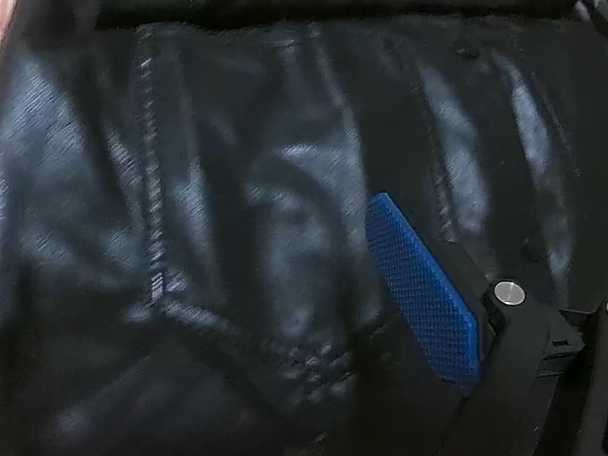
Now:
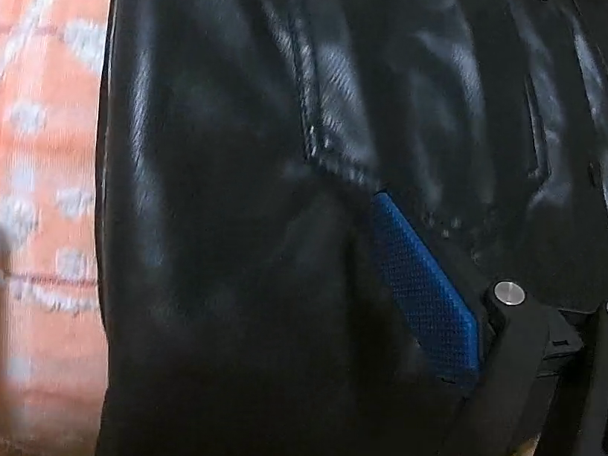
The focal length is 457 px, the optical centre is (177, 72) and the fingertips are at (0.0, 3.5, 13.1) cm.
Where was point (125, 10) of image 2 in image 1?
out of view
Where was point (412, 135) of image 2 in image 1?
[271, 264]
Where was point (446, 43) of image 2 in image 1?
[324, 154]
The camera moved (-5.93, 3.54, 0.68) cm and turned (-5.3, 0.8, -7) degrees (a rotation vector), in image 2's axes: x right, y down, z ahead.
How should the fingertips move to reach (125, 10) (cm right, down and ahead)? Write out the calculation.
In image 1: out of view, so can't triangulate
Depth ≈ 14.5 cm
Right of the camera = (x − centre x) × depth ÷ focal length = (125 − 177) × 14.5 ÷ 457 = -1.6 cm
Down from the camera = (y − centre y) × depth ÷ focal length = (10 − 72) × 14.5 ÷ 457 = -2.0 cm
Offset = (right, down, depth) − fingertips = (-1.6, -2.0, 14.5) − (0.0, 3.5, 13.1) = (-1.6, -5.5, 1.4) cm
Would the fingertips close on that exact spot? no
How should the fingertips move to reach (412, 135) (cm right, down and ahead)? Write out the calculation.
In image 1: (271, 264)
Lens distortion: too large to triangulate
Depth ≈ 14.5 cm
Right of the camera ≈ 8.3 cm
Down from the camera ≈ 2.2 cm
Offset = (right, down, depth) − fingertips = (8.3, 2.2, 14.5) − (0.0, 3.5, 13.1) = (8.3, -1.3, 1.4) cm
Would the fingertips close on that exact spot? no
